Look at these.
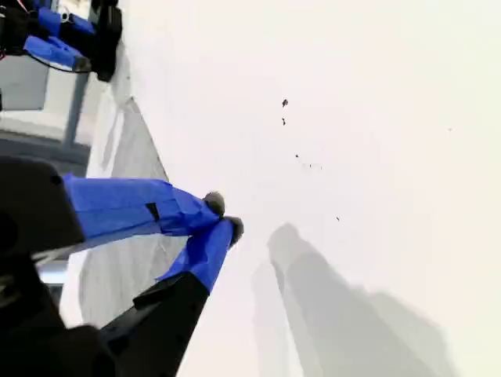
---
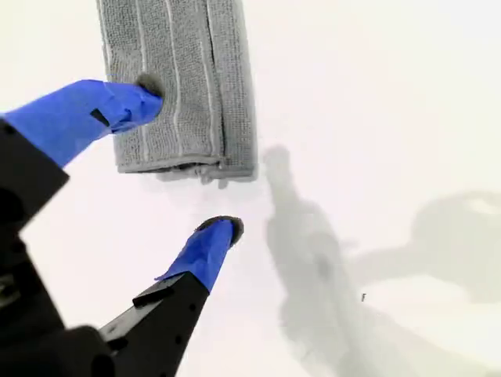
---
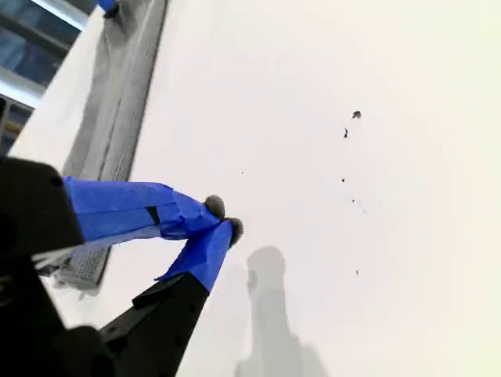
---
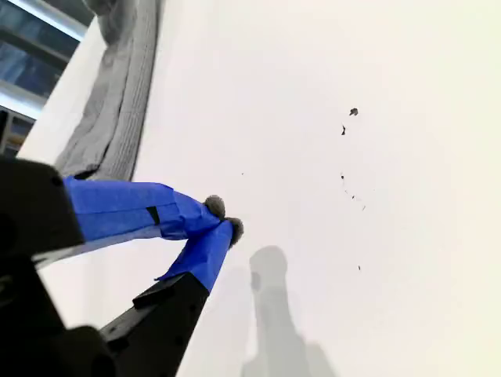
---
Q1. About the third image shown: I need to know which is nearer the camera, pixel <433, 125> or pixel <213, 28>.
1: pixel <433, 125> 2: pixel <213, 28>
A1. 1: pixel <433, 125>

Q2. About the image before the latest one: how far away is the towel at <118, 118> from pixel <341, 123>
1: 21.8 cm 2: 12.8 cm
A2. 1: 21.8 cm

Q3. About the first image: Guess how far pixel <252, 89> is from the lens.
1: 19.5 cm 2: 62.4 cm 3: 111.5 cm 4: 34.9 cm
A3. 1: 19.5 cm

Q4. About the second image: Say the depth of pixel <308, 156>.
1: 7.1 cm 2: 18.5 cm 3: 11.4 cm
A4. 2: 18.5 cm

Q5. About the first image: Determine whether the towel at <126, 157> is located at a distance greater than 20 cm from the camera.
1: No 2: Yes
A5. 2: Yes

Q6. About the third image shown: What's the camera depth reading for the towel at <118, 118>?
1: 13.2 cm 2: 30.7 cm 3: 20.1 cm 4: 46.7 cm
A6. 2: 30.7 cm

